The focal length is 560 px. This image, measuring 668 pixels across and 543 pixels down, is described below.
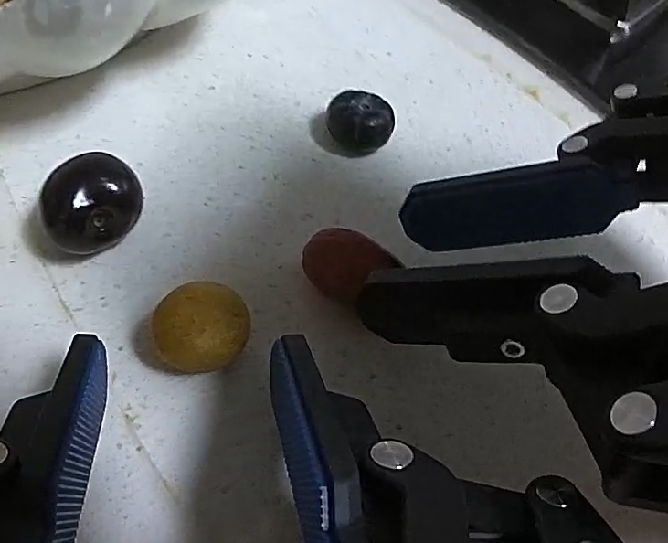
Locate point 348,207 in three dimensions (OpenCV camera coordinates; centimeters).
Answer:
(0.5, -1.9, 16.8)

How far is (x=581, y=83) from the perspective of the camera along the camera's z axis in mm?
215

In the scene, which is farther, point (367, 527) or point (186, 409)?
point (186, 409)

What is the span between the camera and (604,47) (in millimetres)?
235

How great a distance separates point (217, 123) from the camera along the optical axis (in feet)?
0.587

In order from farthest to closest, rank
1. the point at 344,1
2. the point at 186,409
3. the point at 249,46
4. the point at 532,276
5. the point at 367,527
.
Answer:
1. the point at 344,1
2. the point at 249,46
3. the point at 186,409
4. the point at 532,276
5. the point at 367,527

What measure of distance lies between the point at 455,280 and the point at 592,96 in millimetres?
154

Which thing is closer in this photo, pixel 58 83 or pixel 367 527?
pixel 367 527

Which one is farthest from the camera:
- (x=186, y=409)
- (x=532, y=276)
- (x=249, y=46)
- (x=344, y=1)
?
(x=344, y=1)

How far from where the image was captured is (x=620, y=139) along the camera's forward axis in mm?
115

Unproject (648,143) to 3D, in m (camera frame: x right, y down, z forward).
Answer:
(0.073, -0.025, 0.111)

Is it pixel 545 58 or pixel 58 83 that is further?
pixel 545 58

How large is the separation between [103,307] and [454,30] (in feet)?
0.609

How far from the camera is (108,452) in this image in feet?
0.392

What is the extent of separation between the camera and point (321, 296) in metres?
0.150

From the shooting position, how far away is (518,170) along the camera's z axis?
0.419ft

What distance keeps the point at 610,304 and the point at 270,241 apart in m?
0.098

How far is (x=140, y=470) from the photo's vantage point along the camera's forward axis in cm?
11.9

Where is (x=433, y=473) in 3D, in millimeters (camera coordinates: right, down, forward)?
(16, 29, 78)

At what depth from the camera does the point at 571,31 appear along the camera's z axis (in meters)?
0.238

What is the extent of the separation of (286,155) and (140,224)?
5.1cm
